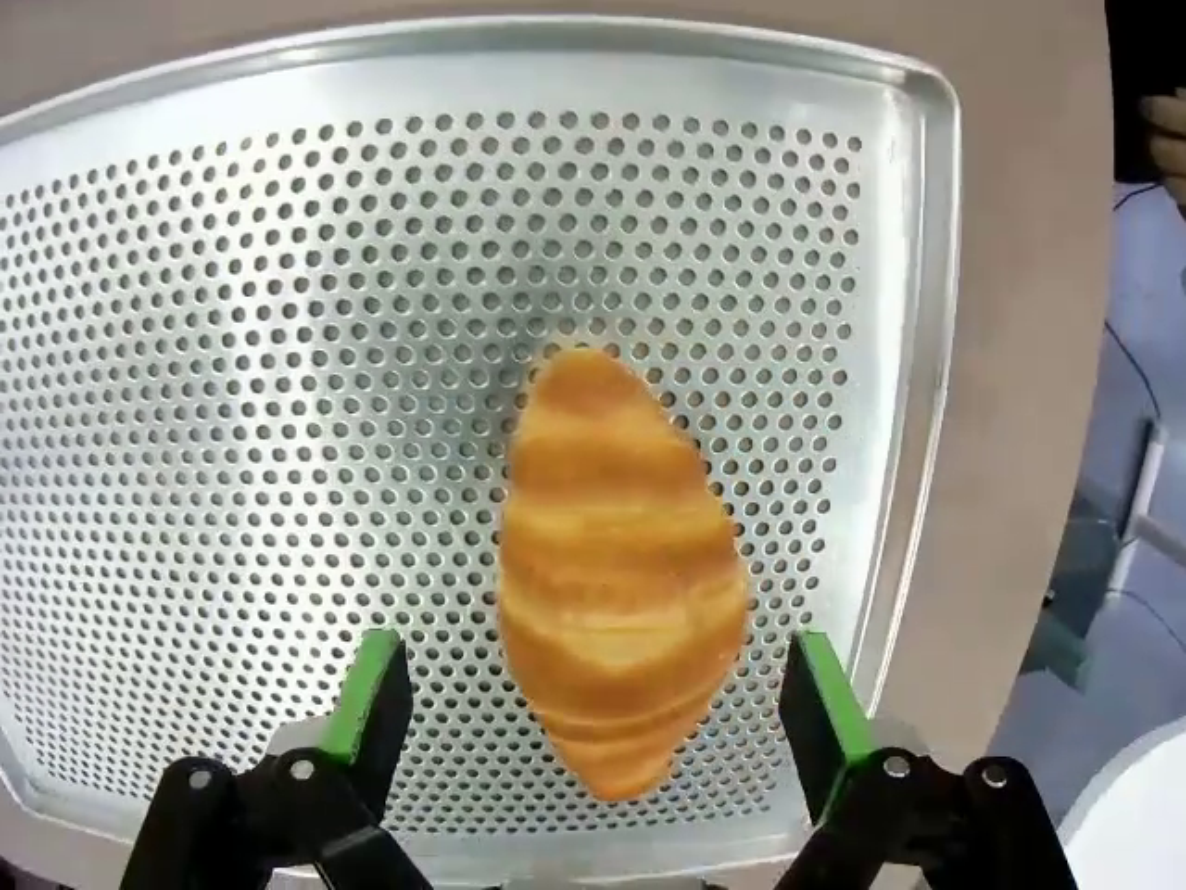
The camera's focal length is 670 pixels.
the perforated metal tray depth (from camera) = 7 inches
